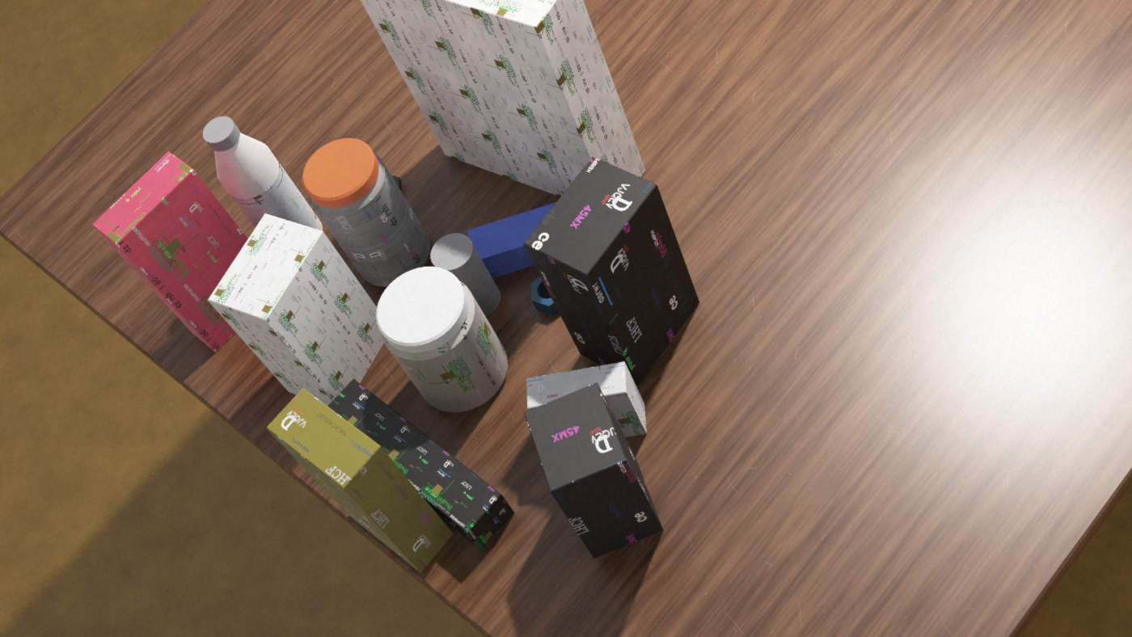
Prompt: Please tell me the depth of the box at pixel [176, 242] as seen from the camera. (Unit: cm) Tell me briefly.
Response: About 129.7 cm from the camera.

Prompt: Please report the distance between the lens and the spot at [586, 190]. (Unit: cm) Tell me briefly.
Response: Looks like 115.6 cm.

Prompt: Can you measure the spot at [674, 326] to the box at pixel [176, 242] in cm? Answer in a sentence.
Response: I'd say 44.5 cm.

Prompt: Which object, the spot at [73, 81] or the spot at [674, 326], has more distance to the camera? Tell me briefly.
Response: The spot at [73, 81].

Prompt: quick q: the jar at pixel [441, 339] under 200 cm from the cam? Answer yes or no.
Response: yes

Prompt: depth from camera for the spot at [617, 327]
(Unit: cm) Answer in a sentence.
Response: Its depth is about 118.5 cm.

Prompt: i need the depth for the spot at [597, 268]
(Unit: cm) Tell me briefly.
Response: About 112.1 cm from the camera.

